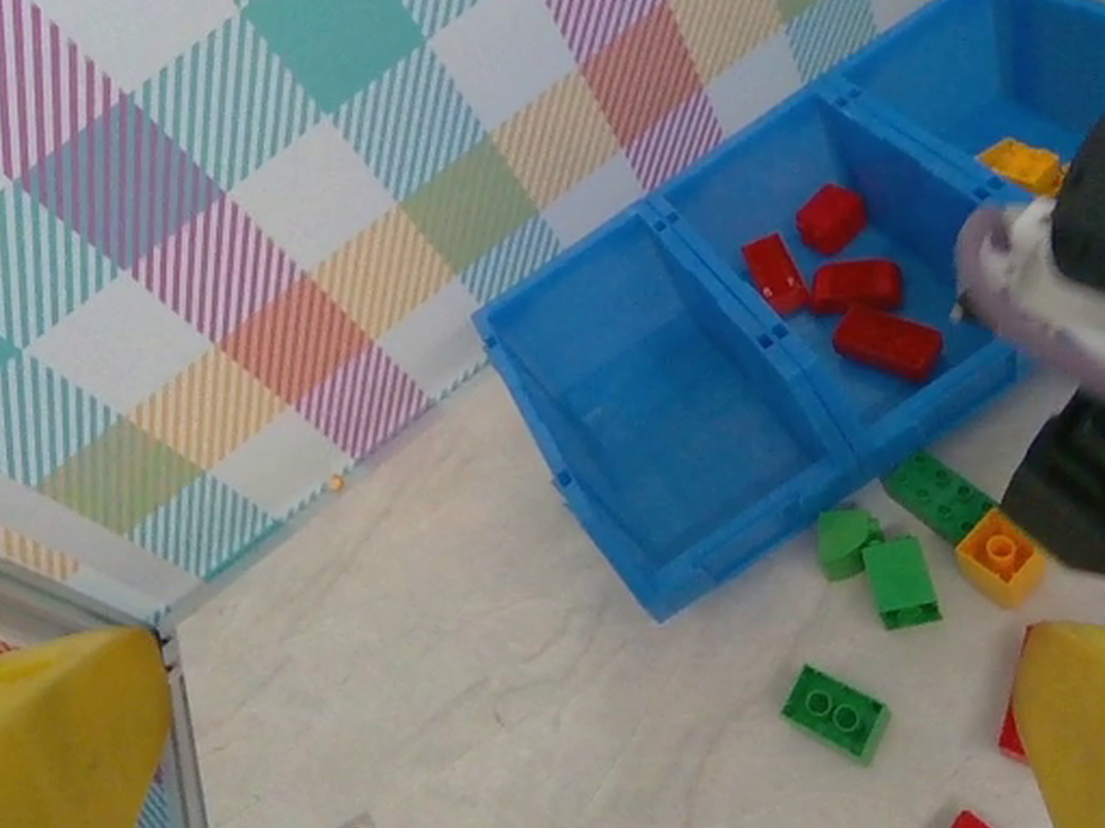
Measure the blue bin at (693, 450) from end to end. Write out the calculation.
Actual span: about 24.8 cm
Endpoints: (562, 257), (762, 552)
Span in the image = sqrt((762 - 562)^2 + (552 - 257)^2) = 356 px
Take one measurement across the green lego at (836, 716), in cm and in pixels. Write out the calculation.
Actual span: about 3.1 cm
Endpoints: (824, 739), (851, 688)
Span in the image = sqrt((851 - 824)^2 + (739 - 688)^2) = 58 px
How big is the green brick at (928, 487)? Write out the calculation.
Actual span: about 5.1 cm
Endpoints: (902, 467), (973, 523)
Span in the image = sqrt((973 - 902)^2 + (523 - 467)^2) = 90 px
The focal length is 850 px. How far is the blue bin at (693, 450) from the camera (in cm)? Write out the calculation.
Distance = focal length * actual span / span in the image = 850 * 24.8 / 356 = 59.2 cm
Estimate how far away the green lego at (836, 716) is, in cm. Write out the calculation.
Distance = focal length * actual span / span in the image = 850 * 3.1 / 58 = 45.4 cm
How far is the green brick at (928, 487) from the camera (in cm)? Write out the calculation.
Distance = focal length * actual span / span in the image = 850 * 5.1 / 90 = 48.2 cm
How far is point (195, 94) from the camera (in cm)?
54.1
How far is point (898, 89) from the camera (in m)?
0.629
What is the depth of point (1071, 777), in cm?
8.5
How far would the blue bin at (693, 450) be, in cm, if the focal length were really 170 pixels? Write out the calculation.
Distance = focal length * actual span / span in the image = 170 * 24.8 / 356 = 11.8 cm
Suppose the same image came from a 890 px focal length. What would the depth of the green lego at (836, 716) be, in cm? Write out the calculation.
Distance = focal length * actual span / span in the image = 890 * 3.1 / 58 = 47.6 cm
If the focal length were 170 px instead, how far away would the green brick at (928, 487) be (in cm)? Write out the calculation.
Distance = focal length * actual span / span in the image = 170 * 5.1 / 90 = 9.6 cm
